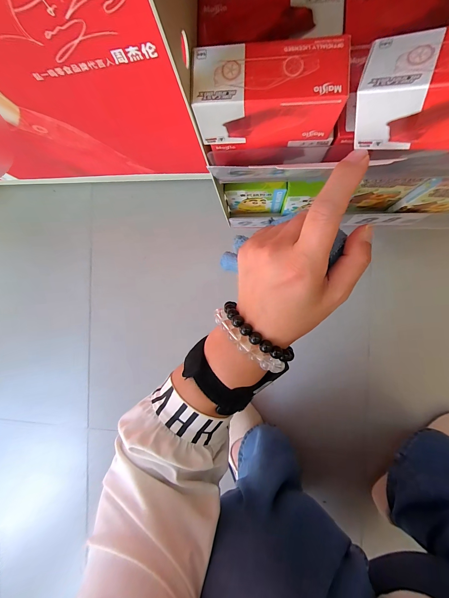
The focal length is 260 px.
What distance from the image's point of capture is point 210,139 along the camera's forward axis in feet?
0.59

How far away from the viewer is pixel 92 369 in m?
0.61

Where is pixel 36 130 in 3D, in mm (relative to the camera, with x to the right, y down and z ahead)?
(-241, -217, 331)

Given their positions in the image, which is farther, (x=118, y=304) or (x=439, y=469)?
(x=118, y=304)

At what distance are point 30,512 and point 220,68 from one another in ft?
3.63

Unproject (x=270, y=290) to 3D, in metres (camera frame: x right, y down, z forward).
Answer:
(0.032, -0.006, 0.179)

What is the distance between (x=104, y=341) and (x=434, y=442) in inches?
27.30

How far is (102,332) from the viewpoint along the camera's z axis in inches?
24.93

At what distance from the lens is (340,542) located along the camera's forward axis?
0.727ft

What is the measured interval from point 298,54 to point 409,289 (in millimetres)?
502

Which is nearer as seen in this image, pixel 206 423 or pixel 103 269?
pixel 206 423

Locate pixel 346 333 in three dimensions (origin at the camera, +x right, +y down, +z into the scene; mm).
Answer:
(253, 72, 534)

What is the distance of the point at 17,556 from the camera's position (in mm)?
739

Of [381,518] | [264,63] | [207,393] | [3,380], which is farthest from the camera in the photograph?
[381,518]

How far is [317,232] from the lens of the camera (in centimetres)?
14.6

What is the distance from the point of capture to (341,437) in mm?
537

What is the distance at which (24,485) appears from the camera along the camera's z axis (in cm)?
71.8

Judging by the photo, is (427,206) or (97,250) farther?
(97,250)

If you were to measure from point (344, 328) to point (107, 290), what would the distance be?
0.56 metres

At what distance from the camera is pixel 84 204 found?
63.7cm

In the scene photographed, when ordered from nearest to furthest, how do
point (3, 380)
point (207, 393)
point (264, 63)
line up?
point (264, 63) → point (207, 393) → point (3, 380)

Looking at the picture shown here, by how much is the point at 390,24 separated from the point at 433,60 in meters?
0.06

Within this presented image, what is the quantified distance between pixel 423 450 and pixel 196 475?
423mm
